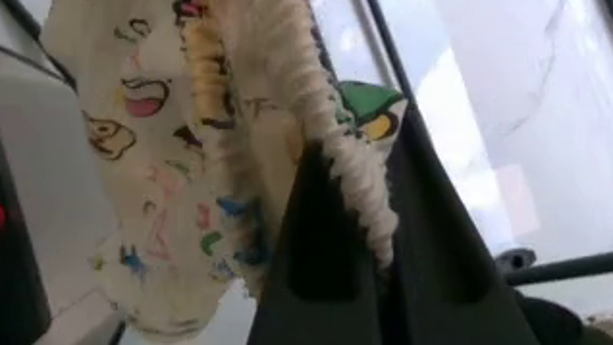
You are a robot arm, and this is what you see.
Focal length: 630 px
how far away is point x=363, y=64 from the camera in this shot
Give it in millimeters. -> I'd say 1198 millimeters.
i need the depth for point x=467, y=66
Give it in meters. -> The depth is 1.300 meters.
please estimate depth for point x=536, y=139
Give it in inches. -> Close to 52.0 inches.
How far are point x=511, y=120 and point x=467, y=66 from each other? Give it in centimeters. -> ~14.7 centimeters
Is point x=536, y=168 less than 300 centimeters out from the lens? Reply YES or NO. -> YES.
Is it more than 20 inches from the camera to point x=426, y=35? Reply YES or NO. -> YES.
